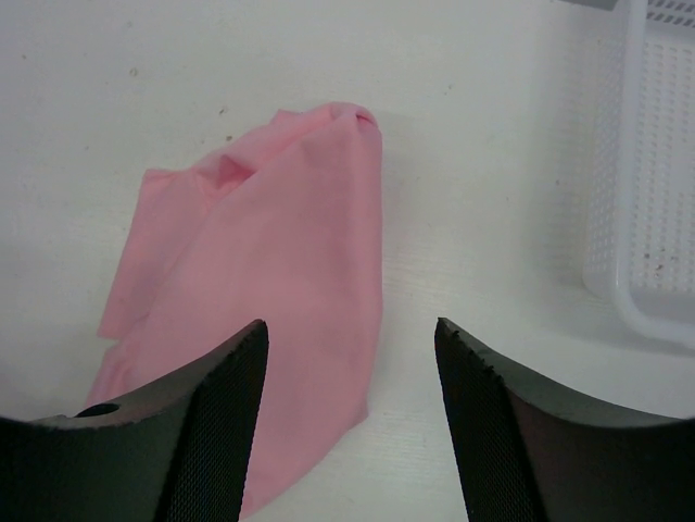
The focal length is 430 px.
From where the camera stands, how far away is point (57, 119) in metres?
0.38

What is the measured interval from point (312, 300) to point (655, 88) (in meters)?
0.41

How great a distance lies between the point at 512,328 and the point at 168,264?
325mm

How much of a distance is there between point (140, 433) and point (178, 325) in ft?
1.04

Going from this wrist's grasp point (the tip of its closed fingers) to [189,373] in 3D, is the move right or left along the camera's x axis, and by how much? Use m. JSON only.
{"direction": "left", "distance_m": 0.037}

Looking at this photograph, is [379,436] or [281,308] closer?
[281,308]

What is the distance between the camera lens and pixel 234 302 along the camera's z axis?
0.35 m

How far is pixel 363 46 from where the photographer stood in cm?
41.2

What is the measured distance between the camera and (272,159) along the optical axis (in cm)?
33.1

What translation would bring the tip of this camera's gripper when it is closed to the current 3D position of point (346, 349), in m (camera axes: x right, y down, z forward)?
(-0.006, 0.048, 0.195)

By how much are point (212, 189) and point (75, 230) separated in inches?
5.15

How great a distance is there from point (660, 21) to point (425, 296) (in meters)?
0.37

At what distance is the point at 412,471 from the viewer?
39.1cm

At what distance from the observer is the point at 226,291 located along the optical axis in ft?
1.16

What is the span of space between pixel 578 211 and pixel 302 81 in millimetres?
298

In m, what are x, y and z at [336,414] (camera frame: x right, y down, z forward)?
(-0.017, 0.122, 0.354)

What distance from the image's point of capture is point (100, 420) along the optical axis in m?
0.07

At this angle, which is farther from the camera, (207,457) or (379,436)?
(379,436)

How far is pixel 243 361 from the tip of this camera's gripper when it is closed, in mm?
44

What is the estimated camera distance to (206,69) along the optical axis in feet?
1.31

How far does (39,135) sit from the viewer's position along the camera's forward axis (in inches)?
15.05

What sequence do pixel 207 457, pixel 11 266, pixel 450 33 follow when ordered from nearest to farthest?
pixel 207 457
pixel 11 266
pixel 450 33

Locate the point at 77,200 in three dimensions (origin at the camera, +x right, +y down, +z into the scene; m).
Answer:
(-0.252, -0.061, 0.382)

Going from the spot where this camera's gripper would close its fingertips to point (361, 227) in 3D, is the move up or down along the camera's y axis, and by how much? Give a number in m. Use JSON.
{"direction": "up", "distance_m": 0.047}

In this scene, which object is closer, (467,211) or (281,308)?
(281,308)

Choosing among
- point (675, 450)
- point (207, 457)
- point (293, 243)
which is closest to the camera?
point (675, 450)

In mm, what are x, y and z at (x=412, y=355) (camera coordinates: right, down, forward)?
(52, 81, 398)
